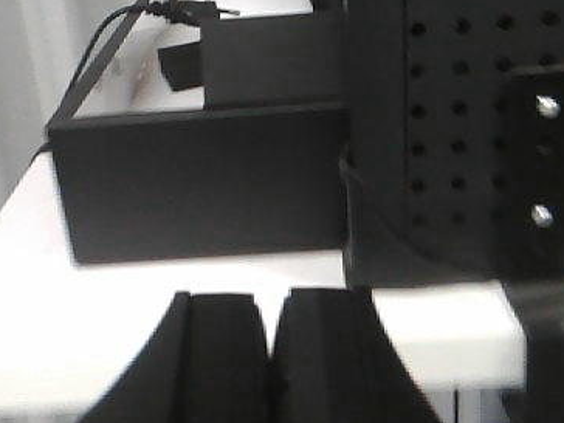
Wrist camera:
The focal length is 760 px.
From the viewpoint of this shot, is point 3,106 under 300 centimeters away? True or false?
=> True.
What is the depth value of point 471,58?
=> Approximately 28.2 centimeters.
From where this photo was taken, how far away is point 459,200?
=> Approximately 31.1 centimeters.
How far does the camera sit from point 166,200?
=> Approximately 34.7 centimeters.
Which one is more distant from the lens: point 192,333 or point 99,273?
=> Point 99,273.
